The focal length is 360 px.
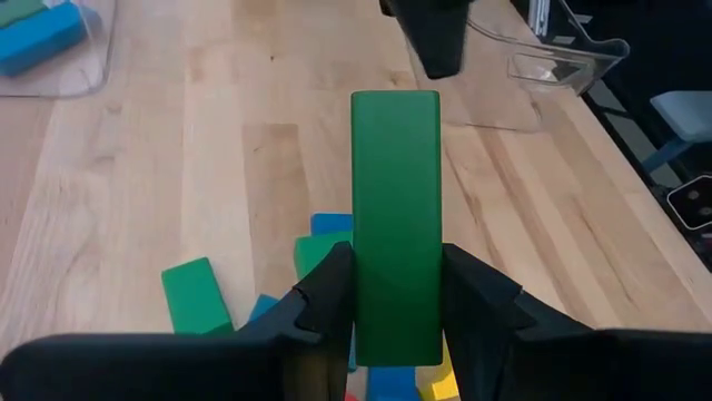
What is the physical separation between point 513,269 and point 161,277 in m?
0.261

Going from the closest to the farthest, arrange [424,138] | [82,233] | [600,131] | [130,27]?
1. [424,138]
2. [82,233]
3. [130,27]
4. [600,131]

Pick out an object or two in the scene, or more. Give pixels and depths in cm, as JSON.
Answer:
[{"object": "green block", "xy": [396, 212], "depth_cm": 9.5}, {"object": "table", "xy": [146, 167], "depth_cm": 26.9}]

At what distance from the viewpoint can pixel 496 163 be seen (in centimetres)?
36.0

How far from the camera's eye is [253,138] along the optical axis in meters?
0.307

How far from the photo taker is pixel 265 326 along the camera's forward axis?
0.062 meters

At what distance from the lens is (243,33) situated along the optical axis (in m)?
0.377

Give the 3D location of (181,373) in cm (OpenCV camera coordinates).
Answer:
(-1.8, 1.7, 3.6)

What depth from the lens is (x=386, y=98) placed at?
95 mm

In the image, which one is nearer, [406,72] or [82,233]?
[82,233]

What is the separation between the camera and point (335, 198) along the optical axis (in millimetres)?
294

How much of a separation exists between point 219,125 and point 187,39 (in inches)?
4.63

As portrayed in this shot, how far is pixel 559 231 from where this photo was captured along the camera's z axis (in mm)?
331

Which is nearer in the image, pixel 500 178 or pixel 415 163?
pixel 415 163

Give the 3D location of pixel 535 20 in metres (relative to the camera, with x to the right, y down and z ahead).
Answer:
(0.267, -0.278, 0.540)

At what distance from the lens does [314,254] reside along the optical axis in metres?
0.232

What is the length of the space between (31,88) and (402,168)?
339 mm

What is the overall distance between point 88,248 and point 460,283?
9.70 inches
